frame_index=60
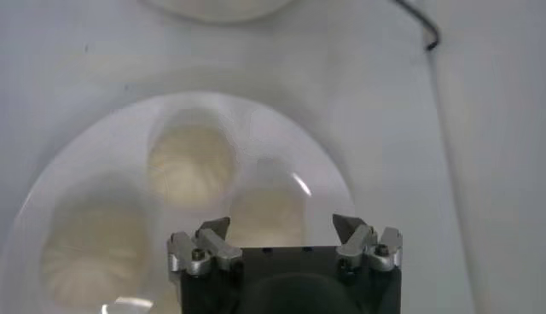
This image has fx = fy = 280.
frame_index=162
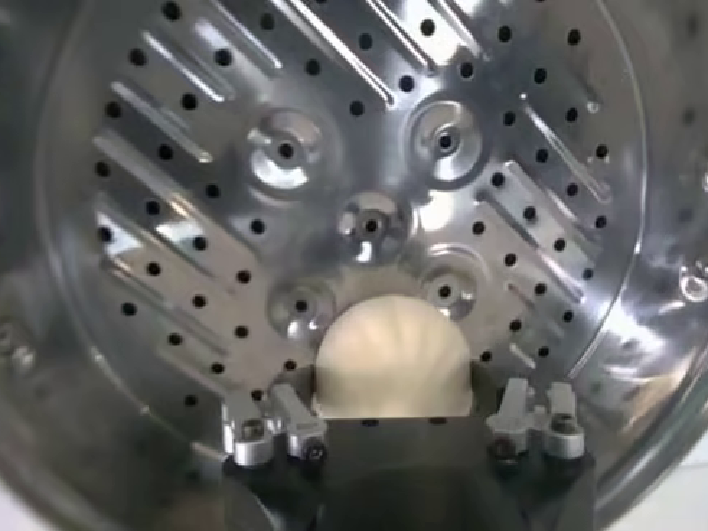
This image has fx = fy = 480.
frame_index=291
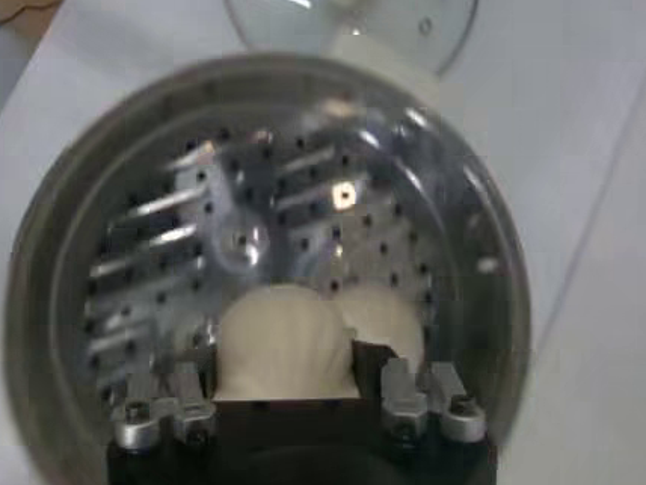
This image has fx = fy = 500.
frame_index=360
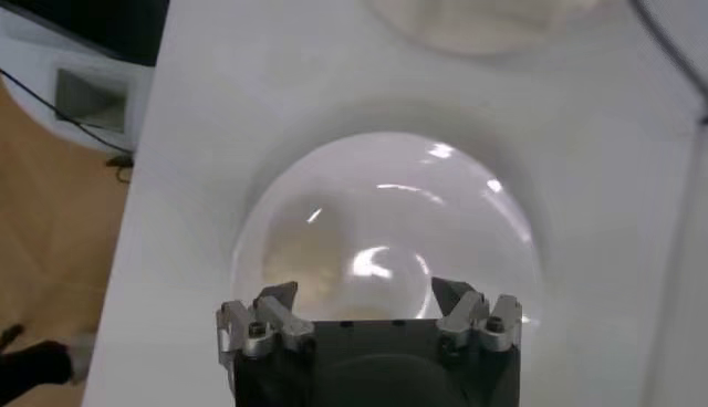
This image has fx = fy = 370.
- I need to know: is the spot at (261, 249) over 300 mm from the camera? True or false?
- true
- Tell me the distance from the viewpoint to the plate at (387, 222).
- 386 mm
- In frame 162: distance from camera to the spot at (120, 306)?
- 223 mm
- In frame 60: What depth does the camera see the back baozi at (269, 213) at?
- 302 mm
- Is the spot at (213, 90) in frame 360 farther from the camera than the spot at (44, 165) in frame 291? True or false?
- false
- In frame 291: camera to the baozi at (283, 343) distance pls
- 223 mm
